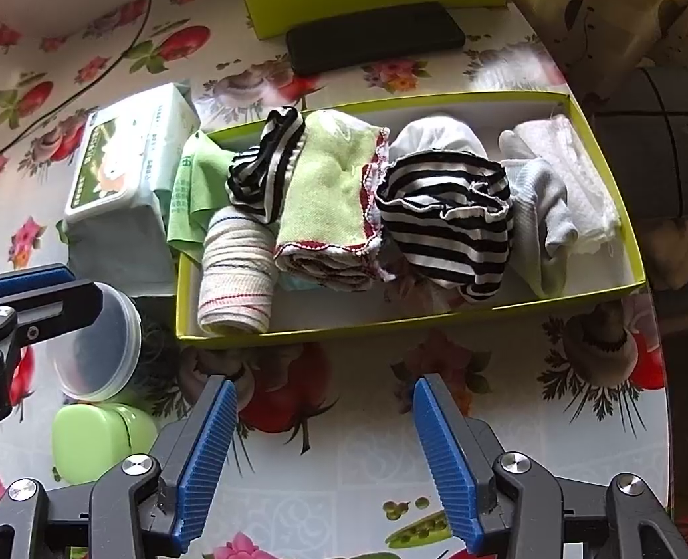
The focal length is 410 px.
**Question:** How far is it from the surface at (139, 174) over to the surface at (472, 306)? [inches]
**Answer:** I get 8.5 inches.

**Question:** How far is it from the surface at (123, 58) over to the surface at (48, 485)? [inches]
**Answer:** I get 18.6 inches.

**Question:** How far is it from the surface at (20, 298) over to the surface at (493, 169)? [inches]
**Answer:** I get 9.1 inches.

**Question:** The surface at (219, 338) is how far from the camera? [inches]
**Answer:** Maybe 8.6 inches.

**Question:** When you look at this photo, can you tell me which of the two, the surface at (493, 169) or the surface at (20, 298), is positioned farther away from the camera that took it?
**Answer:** The surface at (493, 169) is further away.

